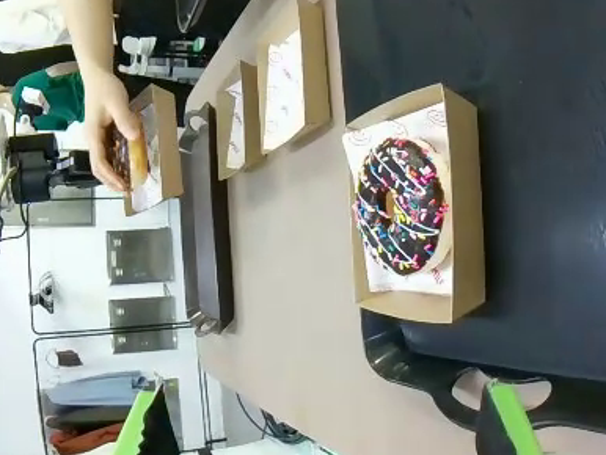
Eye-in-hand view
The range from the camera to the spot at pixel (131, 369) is 4117 millimetres.
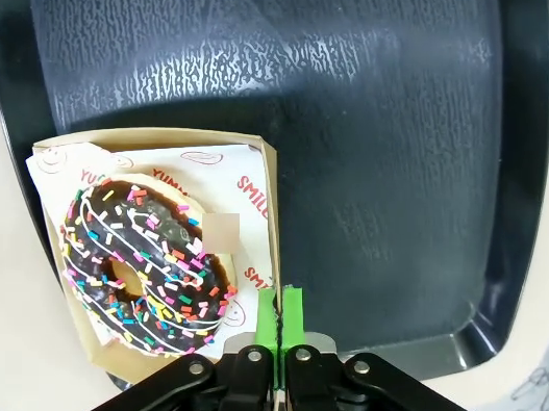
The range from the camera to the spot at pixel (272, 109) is 181 millimetres.
